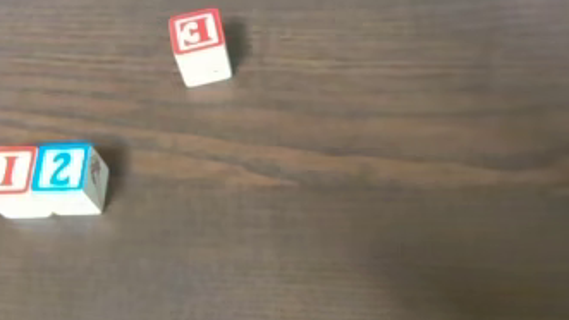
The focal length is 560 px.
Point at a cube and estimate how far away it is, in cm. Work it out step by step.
Position in the image: (198, 38)
Edge pixels: (191, 12), (207, 82)
Size in pixels = √((207 - 191)² + (82 - 12)²) = 72 px
Real size ≈ 4.1 cm
Depth = focal length · real size / size in pixels = 560 · 4.1 / 72 = 31.9 cm
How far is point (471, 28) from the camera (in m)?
0.347
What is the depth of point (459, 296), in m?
0.284
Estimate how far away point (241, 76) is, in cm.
34.8
